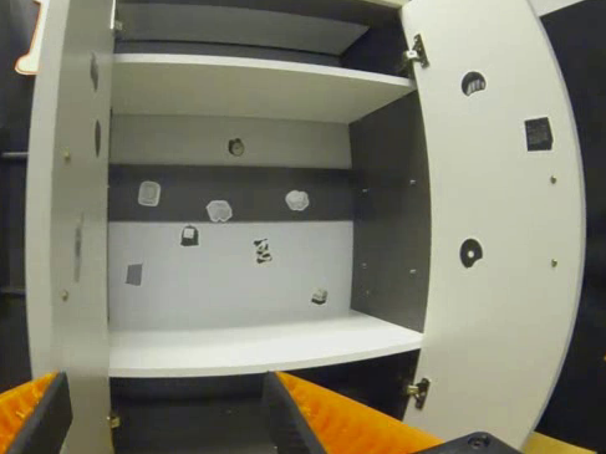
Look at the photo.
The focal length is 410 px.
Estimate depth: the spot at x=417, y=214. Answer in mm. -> 651 millimetres
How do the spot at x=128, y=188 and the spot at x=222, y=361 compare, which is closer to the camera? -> The spot at x=222, y=361
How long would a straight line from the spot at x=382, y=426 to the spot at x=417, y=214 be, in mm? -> 569 millimetres
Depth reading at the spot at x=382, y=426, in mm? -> 113 millimetres
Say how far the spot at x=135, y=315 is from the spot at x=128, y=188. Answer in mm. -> 287 millimetres
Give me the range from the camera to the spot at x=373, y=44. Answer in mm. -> 688 millimetres
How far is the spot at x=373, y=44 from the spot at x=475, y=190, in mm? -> 386 millimetres
